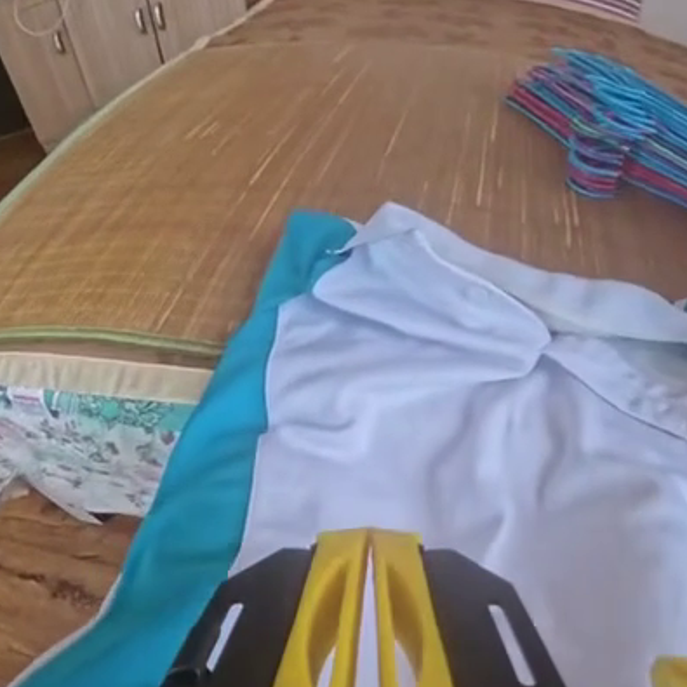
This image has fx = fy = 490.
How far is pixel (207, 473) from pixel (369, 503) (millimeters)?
115
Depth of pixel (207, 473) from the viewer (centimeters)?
32.2
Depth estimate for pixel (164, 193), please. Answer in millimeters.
635
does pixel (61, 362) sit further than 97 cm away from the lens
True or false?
false
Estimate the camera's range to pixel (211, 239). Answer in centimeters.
55.1
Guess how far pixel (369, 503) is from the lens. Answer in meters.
0.327
